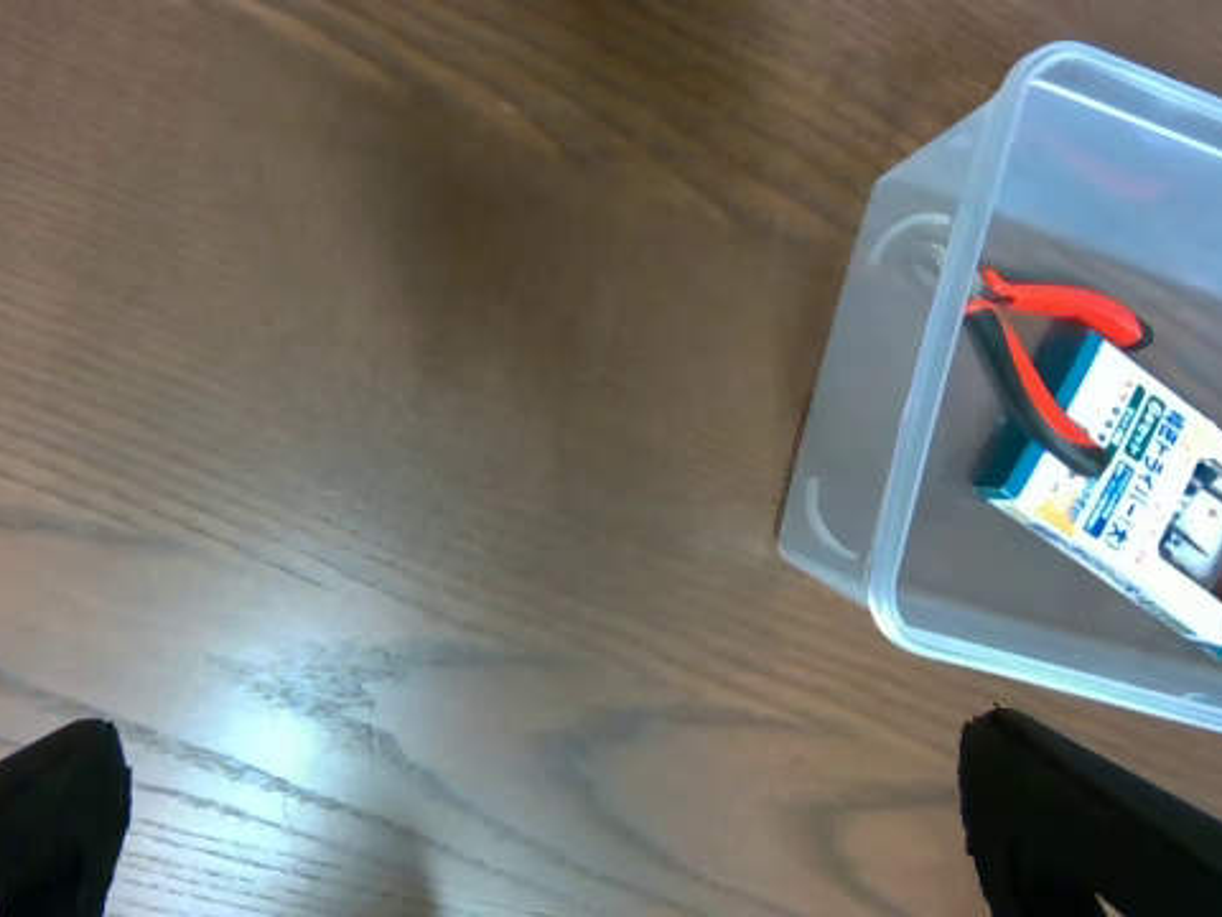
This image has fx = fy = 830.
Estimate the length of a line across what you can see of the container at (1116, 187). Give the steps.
Real span ≈ 18.5 cm
Edges: (1067, 692), (1220, 100)
Span in pixels = sqrt((1220 - 1067)^2 + (692 - 100)^2) = 611 px
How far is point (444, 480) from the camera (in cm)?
30.6
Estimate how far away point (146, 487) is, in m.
0.29
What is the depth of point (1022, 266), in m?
0.35
